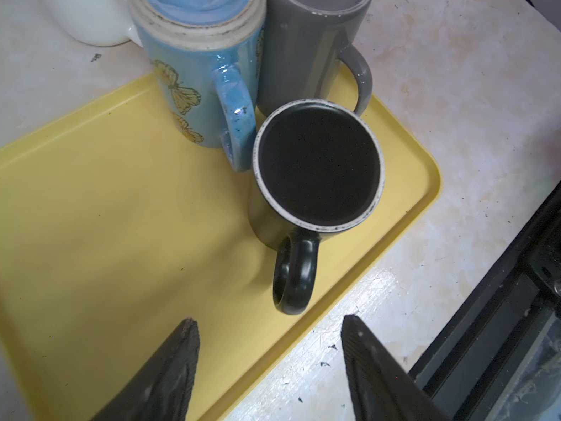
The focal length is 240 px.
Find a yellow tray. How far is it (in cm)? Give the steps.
Position in the image: (70, 215)
Opposite edges: (129, 83), (274, 367)
Apparent size = sqrt((274 - 129)^2 + (367 - 83)^2) = 319 px
Physical size ≈ 27.5 cm
Depth = focal length * physical size / apparent size = 240 * 27.5 / 319 = 20.7 cm
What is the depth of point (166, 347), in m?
0.08
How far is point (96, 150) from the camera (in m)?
0.22
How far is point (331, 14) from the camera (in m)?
0.15
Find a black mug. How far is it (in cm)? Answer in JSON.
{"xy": [318, 163], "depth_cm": 14.2}
